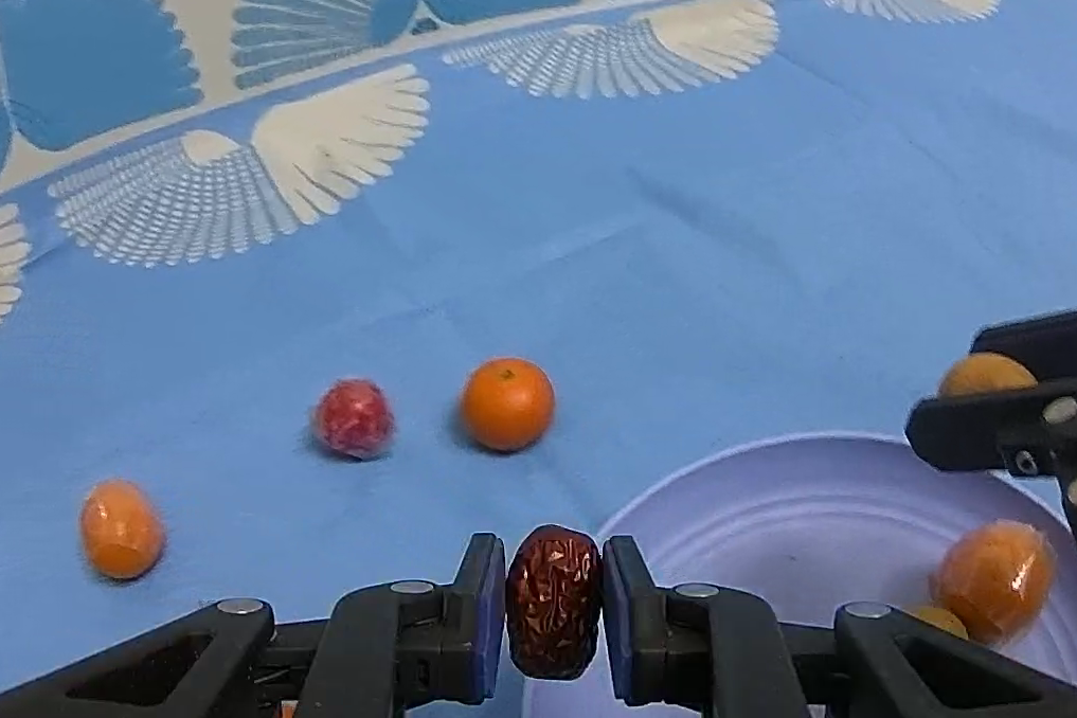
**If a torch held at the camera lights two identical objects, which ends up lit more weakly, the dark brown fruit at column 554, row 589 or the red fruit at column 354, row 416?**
the red fruit

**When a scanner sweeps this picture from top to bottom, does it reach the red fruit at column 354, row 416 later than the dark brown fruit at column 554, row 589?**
no

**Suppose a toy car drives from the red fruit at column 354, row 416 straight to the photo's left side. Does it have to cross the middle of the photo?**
no

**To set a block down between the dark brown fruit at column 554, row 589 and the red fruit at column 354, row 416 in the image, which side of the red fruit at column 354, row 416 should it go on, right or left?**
right

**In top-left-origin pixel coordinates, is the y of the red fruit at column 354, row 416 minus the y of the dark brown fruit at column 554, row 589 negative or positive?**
negative

